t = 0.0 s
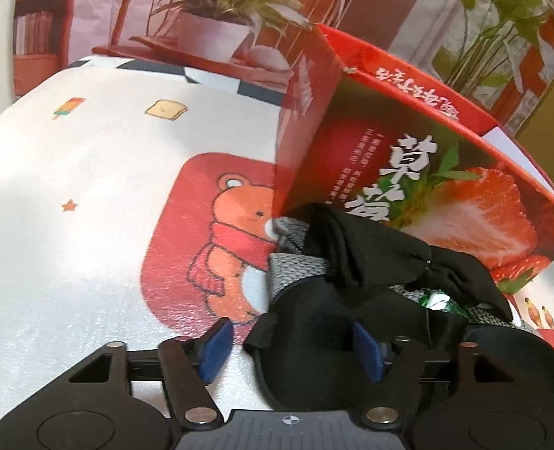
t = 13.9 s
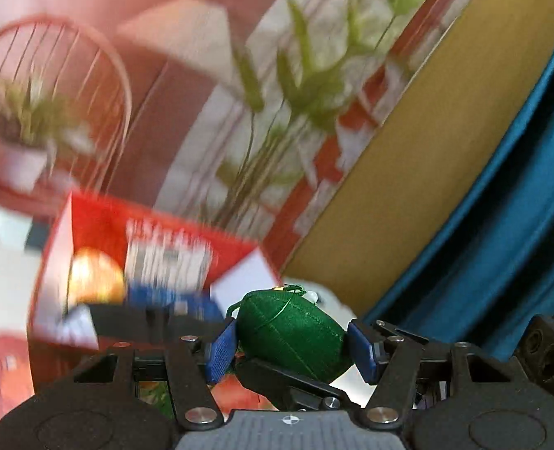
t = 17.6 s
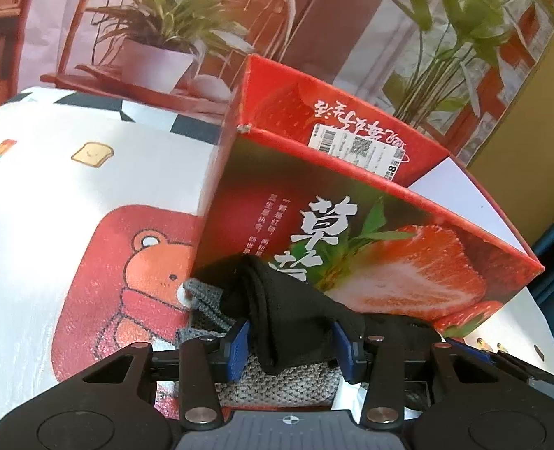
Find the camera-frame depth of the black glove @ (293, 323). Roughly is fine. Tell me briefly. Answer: Approximately 13 centimeters.
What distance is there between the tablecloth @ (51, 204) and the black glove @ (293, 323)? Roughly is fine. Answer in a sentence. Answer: That's roughly 21 centimeters.
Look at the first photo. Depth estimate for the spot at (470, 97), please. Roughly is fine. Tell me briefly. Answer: Around 51 centimeters.
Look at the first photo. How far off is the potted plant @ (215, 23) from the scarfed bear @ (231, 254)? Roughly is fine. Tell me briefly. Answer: ~47 centimeters
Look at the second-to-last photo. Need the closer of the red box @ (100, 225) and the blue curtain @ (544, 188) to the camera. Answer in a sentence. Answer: The nearer one is the red box.
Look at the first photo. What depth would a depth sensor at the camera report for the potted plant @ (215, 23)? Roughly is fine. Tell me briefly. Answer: 46 centimeters, roughly.
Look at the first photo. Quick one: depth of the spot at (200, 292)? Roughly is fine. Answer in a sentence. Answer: It's about 17 centimeters away.
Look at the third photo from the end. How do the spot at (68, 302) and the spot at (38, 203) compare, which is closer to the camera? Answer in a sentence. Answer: The spot at (68, 302) sits closer.
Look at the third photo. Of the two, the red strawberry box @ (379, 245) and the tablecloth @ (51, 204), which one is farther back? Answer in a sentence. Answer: That's the tablecloth.
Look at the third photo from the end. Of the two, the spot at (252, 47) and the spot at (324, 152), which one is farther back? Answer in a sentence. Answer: The spot at (252, 47) is further away.
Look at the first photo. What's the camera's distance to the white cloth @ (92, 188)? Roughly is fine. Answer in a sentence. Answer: The camera is 19 centimeters from the white cloth @ (92, 188).
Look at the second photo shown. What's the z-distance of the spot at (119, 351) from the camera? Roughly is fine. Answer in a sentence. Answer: It's roughly 8 centimeters from the lens.
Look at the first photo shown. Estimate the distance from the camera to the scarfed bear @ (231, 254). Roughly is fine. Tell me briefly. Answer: 19 centimeters from the camera.
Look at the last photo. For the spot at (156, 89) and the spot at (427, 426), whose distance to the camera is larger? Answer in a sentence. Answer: That would be the spot at (156, 89).
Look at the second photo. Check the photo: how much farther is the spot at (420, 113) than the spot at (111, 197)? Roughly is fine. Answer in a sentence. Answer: It's 11 centimeters farther away.
